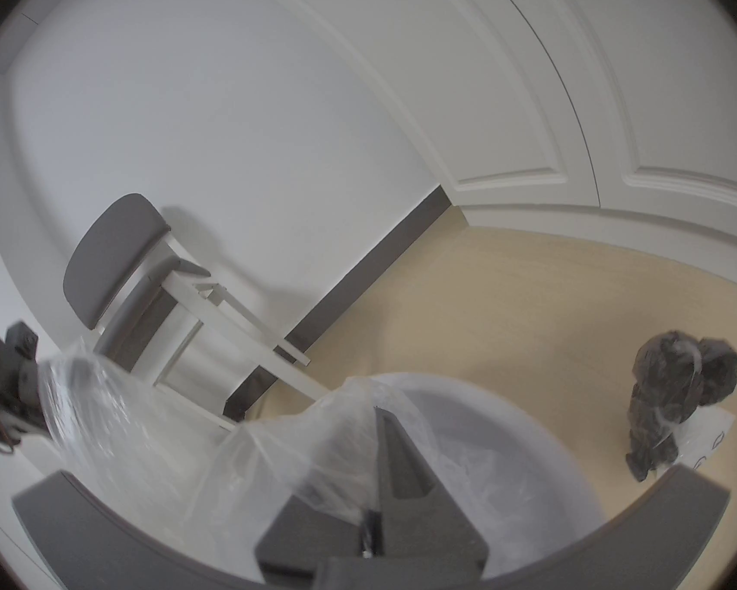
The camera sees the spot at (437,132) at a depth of 41.8 centimeters.
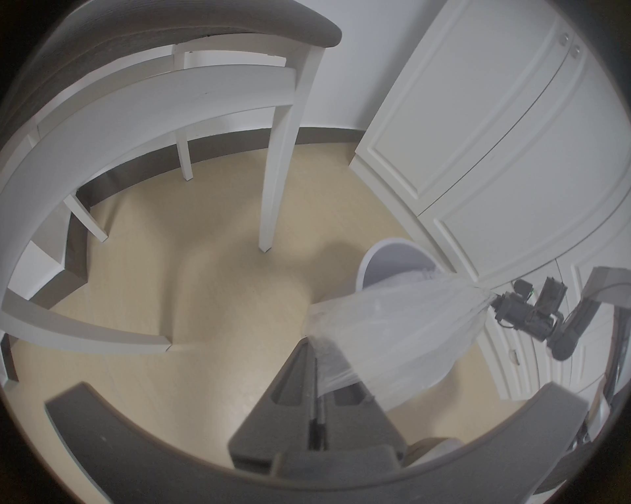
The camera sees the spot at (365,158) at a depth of 67.2 centimeters.
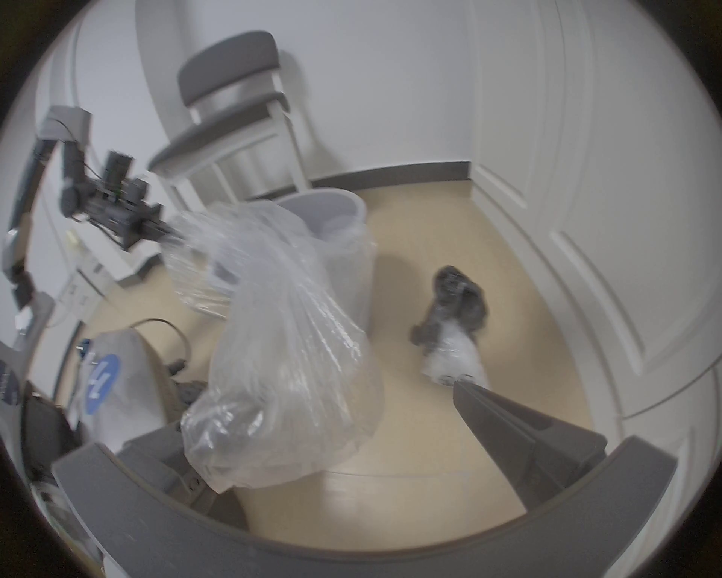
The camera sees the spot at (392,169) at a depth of 79.8 centimeters.
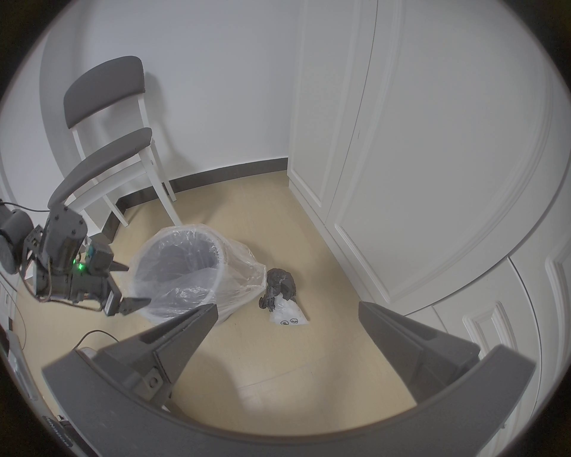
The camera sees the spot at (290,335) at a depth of 40.4 centimeters.
